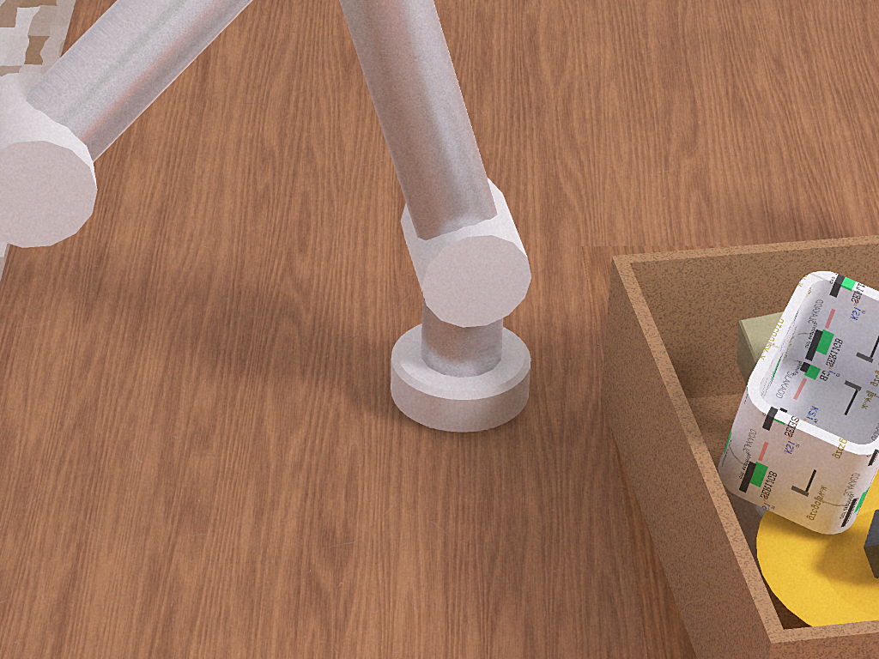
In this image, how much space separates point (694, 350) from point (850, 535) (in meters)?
0.217

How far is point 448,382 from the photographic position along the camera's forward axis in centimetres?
171.2

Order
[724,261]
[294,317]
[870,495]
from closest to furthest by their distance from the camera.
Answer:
[870,495]
[724,261]
[294,317]

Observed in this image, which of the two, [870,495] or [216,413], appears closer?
[870,495]

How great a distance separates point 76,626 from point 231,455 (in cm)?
19.0

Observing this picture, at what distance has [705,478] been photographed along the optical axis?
1.498m

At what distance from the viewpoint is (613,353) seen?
1.706 metres

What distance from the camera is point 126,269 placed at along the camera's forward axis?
1873mm

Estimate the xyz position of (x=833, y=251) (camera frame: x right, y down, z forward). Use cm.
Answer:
(26.3, -5.2, 170.5)

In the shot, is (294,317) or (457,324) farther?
(294,317)

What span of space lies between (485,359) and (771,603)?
14.38 inches

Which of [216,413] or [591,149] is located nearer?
[216,413]

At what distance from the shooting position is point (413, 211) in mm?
1651

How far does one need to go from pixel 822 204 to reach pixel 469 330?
1.313 feet

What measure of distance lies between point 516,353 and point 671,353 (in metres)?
0.105

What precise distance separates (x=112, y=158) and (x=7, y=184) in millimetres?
551

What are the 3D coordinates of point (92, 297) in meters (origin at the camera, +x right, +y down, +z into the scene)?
(-0.250, -0.023, 1.843)

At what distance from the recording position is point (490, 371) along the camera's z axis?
172.3 cm

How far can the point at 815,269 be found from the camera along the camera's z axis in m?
1.711

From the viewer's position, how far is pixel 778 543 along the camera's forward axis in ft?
5.075

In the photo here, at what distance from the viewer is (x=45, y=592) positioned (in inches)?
62.29

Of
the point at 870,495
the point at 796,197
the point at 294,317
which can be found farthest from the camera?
the point at 796,197

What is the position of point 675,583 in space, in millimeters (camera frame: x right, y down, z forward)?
(146, 157, 1587)
